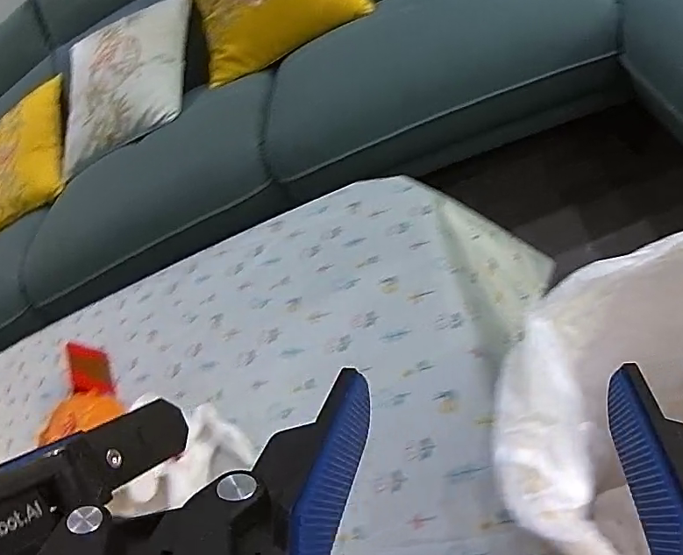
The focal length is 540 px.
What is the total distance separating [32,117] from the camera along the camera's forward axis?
1372 mm

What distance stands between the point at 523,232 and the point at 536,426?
2.701ft

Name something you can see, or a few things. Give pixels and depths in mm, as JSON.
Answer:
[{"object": "red packet", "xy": [87, 366], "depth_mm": 568}, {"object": "wrapper", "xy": [76, 416], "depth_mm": 433}]

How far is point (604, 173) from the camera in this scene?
1051mm

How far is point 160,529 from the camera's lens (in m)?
0.083

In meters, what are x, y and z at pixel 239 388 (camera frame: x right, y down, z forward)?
(-0.093, 0.097, 0.472)

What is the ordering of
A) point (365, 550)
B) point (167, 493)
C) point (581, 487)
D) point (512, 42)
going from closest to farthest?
point (581, 487), point (365, 550), point (167, 493), point (512, 42)

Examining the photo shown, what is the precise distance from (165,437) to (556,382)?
222 millimetres

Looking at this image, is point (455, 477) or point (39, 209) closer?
point (455, 477)

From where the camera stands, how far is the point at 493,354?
15.60 inches

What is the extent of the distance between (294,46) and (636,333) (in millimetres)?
1059

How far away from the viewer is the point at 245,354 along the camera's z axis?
0.498 meters

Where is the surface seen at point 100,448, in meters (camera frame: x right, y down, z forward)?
(-0.074, 0.049, 0.145)

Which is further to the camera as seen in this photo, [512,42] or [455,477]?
[512,42]

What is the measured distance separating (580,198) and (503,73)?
13.44 inches

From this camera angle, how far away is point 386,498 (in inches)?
13.37

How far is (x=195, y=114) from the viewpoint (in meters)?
1.158

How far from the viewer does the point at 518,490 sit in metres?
0.268
